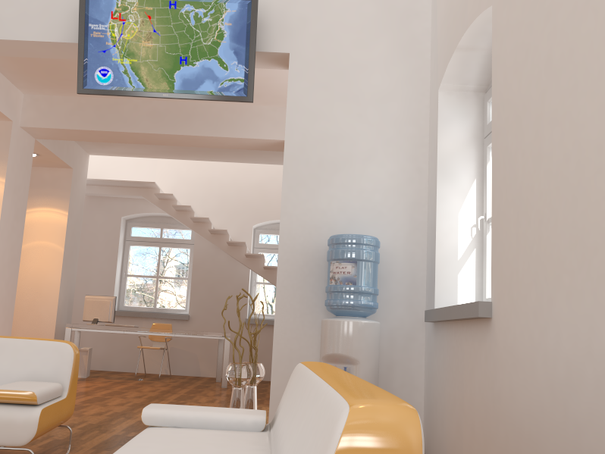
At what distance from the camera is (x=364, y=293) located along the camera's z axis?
4653 mm

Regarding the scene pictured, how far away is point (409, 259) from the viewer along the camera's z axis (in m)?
5.12

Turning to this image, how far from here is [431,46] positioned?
17.7 ft

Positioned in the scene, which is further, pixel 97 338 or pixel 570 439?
pixel 97 338

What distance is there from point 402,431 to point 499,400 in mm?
2203

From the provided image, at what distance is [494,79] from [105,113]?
5355 mm

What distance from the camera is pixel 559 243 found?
2646mm

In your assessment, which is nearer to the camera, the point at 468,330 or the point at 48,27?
the point at 468,330

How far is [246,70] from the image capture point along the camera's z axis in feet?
17.1

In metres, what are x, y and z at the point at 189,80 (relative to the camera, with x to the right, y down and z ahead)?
(-0.89, -1.14, 5.20)

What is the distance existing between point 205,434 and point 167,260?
36.6 ft

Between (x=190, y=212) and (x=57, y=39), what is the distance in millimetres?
5749

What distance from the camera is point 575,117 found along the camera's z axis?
2.56m

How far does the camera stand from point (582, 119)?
8.19 ft

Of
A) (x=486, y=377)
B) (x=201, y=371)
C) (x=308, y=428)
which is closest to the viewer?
(x=308, y=428)

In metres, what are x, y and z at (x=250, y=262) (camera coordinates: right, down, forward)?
(-0.84, 0.57, 10.83)

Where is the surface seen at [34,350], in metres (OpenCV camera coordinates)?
(-1.56, 0.72, 3.85)

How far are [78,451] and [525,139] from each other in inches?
122

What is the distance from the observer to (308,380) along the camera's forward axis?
7.13 feet

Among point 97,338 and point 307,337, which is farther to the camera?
point 97,338

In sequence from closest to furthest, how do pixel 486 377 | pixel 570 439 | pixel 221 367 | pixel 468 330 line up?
1. pixel 570 439
2. pixel 486 377
3. pixel 468 330
4. pixel 221 367

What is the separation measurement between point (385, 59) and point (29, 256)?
21.1 ft

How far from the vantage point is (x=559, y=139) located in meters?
2.70
